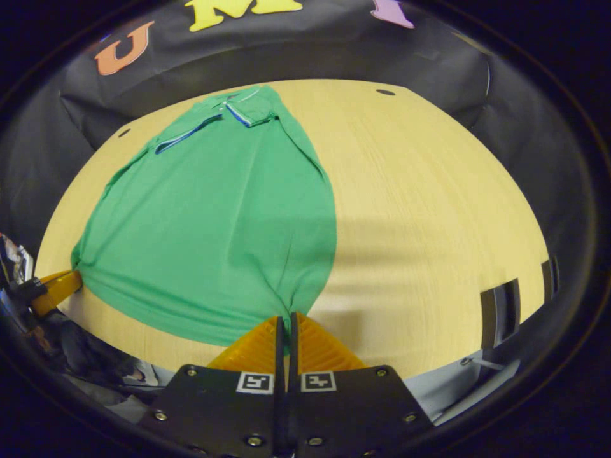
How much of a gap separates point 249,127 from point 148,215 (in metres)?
0.218

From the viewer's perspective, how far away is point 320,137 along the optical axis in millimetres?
264

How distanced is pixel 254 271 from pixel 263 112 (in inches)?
12.35

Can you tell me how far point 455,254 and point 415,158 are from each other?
0.157 m

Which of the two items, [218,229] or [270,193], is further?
[270,193]

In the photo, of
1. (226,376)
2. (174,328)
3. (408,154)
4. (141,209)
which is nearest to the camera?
(226,376)

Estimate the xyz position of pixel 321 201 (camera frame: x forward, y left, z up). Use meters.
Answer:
(0.199, -0.016, 0.031)

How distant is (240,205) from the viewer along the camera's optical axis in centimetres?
19.8

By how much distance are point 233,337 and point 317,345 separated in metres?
0.076

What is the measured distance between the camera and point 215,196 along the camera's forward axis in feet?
0.673

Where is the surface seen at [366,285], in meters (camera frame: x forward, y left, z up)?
(0.155, -0.050, -0.051)

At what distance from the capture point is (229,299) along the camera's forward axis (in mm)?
148

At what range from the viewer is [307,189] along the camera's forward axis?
0.678ft

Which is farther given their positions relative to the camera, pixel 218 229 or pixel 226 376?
pixel 218 229

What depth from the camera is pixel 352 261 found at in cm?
16.6

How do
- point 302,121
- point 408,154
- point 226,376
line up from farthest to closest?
point 302,121
point 408,154
point 226,376

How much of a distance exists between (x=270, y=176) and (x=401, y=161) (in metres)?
0.172

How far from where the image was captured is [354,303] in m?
0.147

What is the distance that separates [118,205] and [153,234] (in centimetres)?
12.5

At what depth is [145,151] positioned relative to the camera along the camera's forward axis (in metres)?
0.277

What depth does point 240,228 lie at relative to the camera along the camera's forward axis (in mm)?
183

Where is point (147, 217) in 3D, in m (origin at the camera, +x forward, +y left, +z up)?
(0.193, 0.191, 0.017)

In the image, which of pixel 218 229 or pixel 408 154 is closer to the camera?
pixel 218 229
